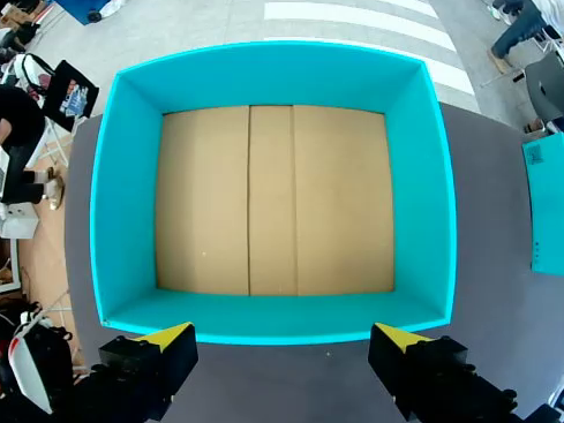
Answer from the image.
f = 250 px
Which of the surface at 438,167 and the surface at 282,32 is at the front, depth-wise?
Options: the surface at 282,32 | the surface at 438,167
the surface at 438,167
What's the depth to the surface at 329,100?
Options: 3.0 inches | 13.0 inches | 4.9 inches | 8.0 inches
13.0 inches
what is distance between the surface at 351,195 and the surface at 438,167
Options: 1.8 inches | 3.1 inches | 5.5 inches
5.5 inches
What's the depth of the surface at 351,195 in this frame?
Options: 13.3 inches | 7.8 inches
13.3 inches
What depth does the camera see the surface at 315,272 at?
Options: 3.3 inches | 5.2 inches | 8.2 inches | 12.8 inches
12.8 inches
